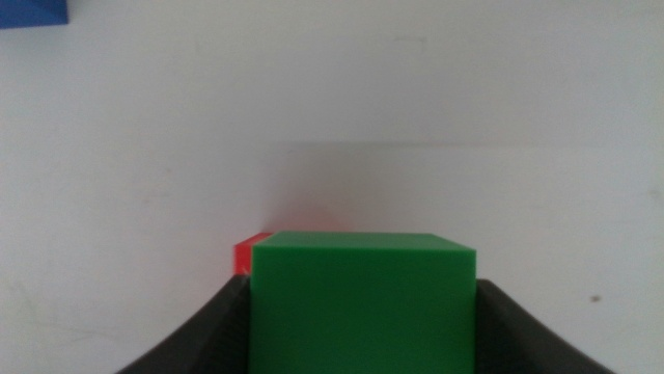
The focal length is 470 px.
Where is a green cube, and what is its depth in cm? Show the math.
Position in the image: (363, 296)
Edges: (251, 302), (474, 302)
Apparent span = 474 - 251 = 223 px
Physical span ~ 5.2 cm
Depth = focal length * physical span / apparent span = 470 * 5.2 / 223 = 11.0 cm
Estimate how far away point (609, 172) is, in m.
0.234
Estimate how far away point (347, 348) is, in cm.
11.1
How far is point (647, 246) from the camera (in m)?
0.232
